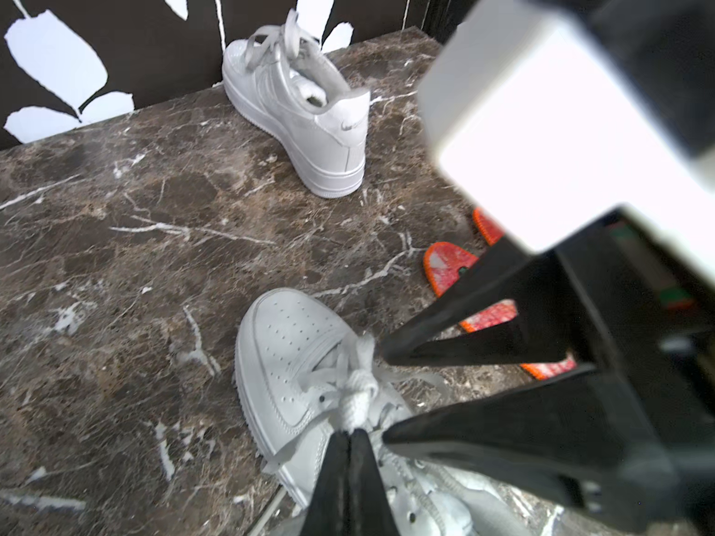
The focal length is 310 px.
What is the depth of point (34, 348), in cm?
25.8
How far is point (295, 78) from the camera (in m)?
0.36
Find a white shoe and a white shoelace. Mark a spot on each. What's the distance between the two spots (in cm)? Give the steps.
White shoe: pixel (288, 89), depth ~ 32.0 cm
White shoelace: pixel (288, 31), depth ~ 30.3 cm
Difference across the image ~ 4.4 cm
Depth difference = 32.0 - 30.3 = 1.7 cm
Distance = sqrt(difference across the image**2 + depth difference**2) = sqrt(4.4**2 + 1.7**2) = 4.7 cm
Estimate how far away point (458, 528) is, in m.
0.15
